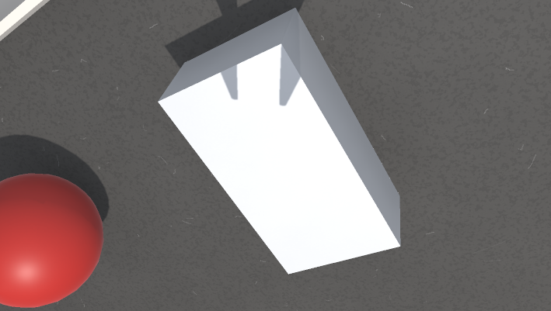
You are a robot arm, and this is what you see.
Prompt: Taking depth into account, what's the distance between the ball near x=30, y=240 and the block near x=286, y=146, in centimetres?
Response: 12.5 centimetres

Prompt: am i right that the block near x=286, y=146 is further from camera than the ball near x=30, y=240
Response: no

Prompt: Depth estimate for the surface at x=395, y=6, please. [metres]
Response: 0.198 metres

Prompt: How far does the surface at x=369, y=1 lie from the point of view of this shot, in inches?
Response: 7.8 inches

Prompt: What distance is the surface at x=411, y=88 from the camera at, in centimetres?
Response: 21.7 centimetres

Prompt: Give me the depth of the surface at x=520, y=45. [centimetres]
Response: 19.8 centimetres

